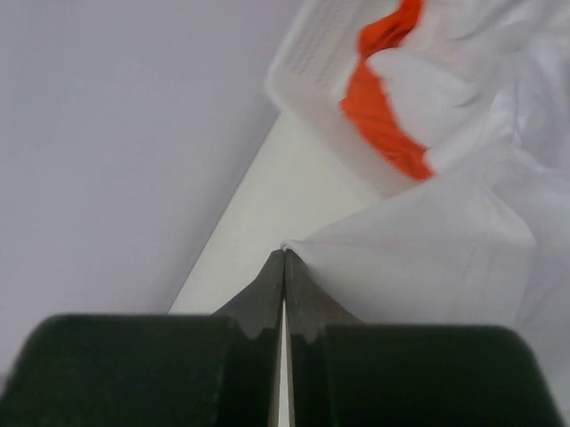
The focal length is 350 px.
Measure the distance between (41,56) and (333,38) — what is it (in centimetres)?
43.1

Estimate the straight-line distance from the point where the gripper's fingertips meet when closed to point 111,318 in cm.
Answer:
11.6

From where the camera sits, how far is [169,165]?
0.689 m

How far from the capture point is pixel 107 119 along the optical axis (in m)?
0.588

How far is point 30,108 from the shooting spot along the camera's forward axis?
1.753 ft

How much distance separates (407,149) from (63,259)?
721mm

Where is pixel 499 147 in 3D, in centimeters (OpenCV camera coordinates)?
(17.2, -5.7, 27.8)

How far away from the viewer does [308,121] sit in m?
0.445

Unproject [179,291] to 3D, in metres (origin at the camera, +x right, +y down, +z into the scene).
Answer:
(-0.277, 0.190, 0.900)

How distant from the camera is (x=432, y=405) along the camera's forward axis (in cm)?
2.9

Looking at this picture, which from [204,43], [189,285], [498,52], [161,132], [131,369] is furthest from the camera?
[189,285]

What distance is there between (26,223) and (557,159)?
2.634 ft

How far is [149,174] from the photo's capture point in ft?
2.240

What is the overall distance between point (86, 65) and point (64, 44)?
0.037 m

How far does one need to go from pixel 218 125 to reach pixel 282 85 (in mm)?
206

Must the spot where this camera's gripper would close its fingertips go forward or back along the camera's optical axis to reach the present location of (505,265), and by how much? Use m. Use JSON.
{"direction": "forward", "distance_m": 0.095}

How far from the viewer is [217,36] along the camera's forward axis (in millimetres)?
574

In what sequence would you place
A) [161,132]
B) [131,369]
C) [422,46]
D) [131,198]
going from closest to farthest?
[131,369] → [422,46] → [161,132] → [131,198]

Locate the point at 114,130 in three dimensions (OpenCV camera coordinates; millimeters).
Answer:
(-301, -154, 605)

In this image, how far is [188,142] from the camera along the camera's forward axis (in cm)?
67.2

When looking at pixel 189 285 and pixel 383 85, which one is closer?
pixel 383 85

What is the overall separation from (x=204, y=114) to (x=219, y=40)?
0.132 m

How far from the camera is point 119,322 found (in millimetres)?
34

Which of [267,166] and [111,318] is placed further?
[267,166]

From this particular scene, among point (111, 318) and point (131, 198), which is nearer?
point (111, 318)

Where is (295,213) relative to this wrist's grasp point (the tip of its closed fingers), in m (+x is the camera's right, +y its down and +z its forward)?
(0.017, -0.025, 0.430)

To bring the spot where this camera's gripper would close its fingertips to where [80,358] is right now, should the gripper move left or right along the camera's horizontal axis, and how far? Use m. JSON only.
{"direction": "left", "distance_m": 0.017}
